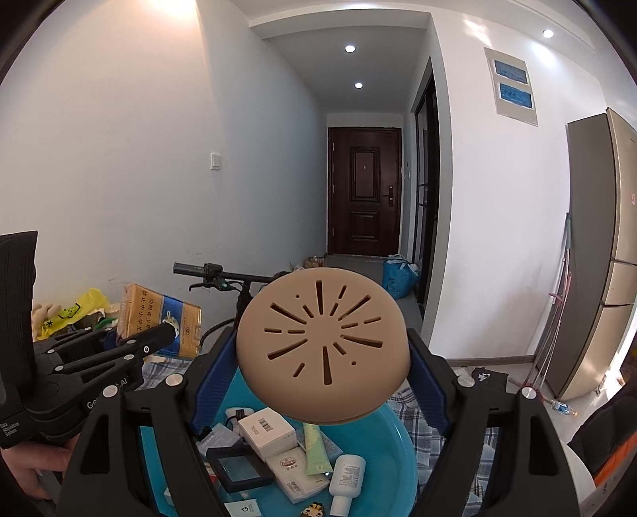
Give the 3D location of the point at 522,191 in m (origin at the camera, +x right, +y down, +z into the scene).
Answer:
(1.194, -0.434, 1.003)

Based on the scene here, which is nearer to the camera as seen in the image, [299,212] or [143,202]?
[143,202]

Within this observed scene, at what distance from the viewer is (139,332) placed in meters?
0.150

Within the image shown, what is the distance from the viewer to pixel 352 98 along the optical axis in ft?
9.357

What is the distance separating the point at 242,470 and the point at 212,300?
1.152 meters

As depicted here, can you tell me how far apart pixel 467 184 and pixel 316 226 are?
8.165 feet

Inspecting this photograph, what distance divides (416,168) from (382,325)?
10.088ft

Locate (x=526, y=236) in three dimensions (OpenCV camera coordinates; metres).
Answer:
(1.255, -0.180, 1.065)

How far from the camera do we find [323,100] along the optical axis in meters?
2.971

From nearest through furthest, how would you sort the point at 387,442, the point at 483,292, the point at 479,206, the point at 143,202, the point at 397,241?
the point at 387,442 < the point at 143,202 < the point at 479,206 < the point at 483,292 < the point at 397,241

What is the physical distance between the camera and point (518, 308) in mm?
1192

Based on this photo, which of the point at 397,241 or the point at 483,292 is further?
the point at 397,241

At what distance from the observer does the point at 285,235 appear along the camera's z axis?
2.319m

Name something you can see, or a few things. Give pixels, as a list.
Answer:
- tall fridge (601, 254)

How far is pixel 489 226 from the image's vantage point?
112.8 centimetres

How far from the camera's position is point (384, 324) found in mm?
98

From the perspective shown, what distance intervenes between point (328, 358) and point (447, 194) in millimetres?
1440

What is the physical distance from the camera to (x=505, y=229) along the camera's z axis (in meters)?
1.102
